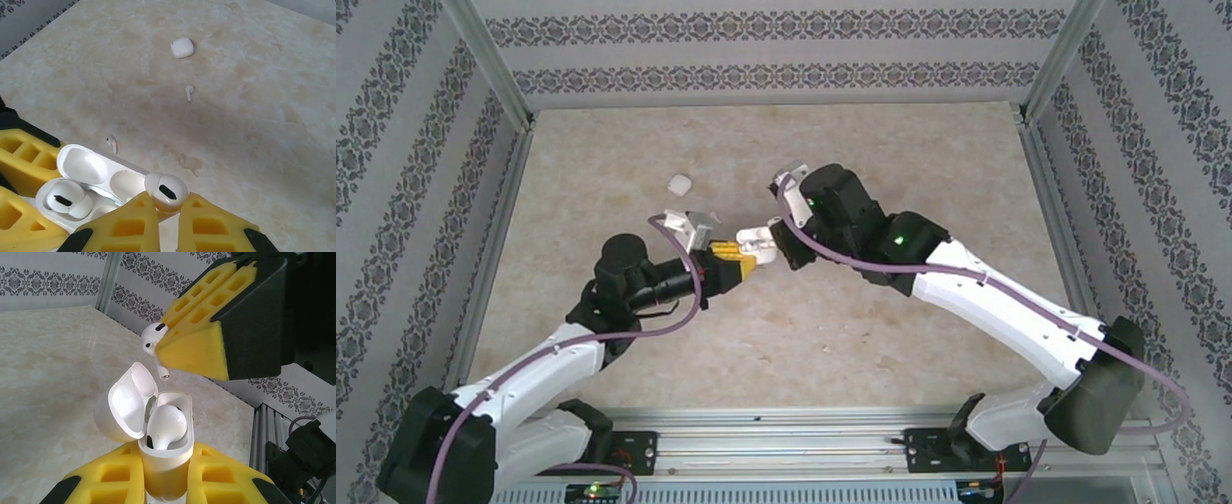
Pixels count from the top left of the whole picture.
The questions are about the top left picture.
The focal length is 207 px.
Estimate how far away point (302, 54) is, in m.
0.41
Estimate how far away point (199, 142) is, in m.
0.36
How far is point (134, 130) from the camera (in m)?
0.38
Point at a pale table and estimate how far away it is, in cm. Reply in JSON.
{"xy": [252, 105], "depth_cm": 37.9}
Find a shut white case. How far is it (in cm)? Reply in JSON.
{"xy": [182, 48], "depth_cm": 42.9}
